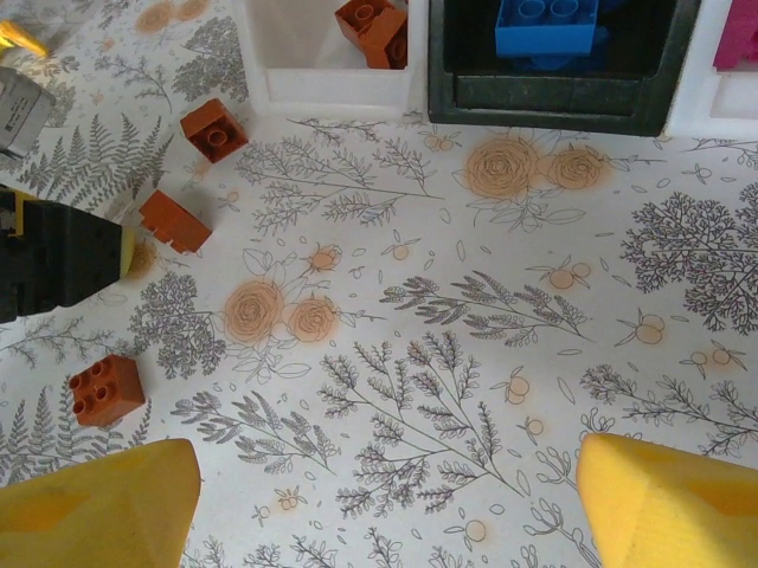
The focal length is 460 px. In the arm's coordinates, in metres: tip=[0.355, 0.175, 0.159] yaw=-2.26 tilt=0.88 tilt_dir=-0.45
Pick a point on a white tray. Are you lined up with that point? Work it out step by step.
White tray: at (306, 73)
Where the gripper would land if lowered straight down: (468, 473)
Gap right in the image ≈ -0.071 m
Gap up in the image ≈ 0.226 m
Image right, in the arm's axes = (cos(yaw), sin(yaw)) = (cos(-2.26), sin(-2.26)) = (-0.636, -0.772)
Image up, in the arm's axes = (-sin(yaw), cos(yaw)) = (0.772, -0.636)
Move = gap right · image right + gap up · image up = -0.071 · (-0.636, -0.772) + 0.226 · (0.772, -0.636) = (0.220, -0.089) m
Target = tip + move = (0.355, 0.175) + (0.220, -0.089) = (0.575, 0.086) m
Length of the move = √(0.220² + (-0.089)²) = 0.237 m
Lined up (within 0.02 m)? 0.237 ≥ 0.02, so no
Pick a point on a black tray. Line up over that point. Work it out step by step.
Black tray: at (475, 88)
Where the gripper would land if lowered straight down: (468, 473)
Gap right in the image ≈ 0.026 m
Gap up in the image ≈ 0.190 m
Image right, in the arm's axes = (cos(yaw), sin(yaw)) = (cos(-2.26), sin(-2.26)) = (-0.636, -0.772)
Image up, in the arm's axes = (-sin(yaw), cos(yaw)) = (0.772, -0.636)
Move = gap right · image right + gap up · image up = 0.026 · (-0.636, -0.772) + 0.190 · (0.772, -0.636) = (0.130, -0.141) m
Target = tip + move = (0.355, 0.175) + (0.130, -0.141) = (0.485, 0.034) m
Length of the move = √(0.130² + (-0.141)²) = 0.192 m
Lined up before the move (within 0.02 m)? 0.192 ≥ 0.02, so no
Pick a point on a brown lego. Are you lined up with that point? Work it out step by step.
Brown lego: at (107, 389)
Where the gripper would land if lowered straight down: (468, 473)
Gap right in the image ≈ -0.201 m
Gap up in the image ≈ 0.048 m
Image right, in the arm's axes = (cos(yaw), sin(yaw)) = (cos(-2.26), sin(-2.26)) = (-0.636, -0.772)
Image up, in the arm's axes = (-sin(yaw), cos(yaw)) = (0.772, -0.636)
Move = gap right · image right + gap up · image up = -0.201 · (-0.636, -0.772) + 0.048 · (0.772, -0.636) = (0.165, 0.125) m
Target = tip + move = (0.355, 0.175) + (0.165, 0.125) = (0.520, 0.300) m
Length of the move = √(0.165² + 0.125²) = 0.207 m
Lined up (within 0.02 m)? 0.207 ≥ 0.02, so no
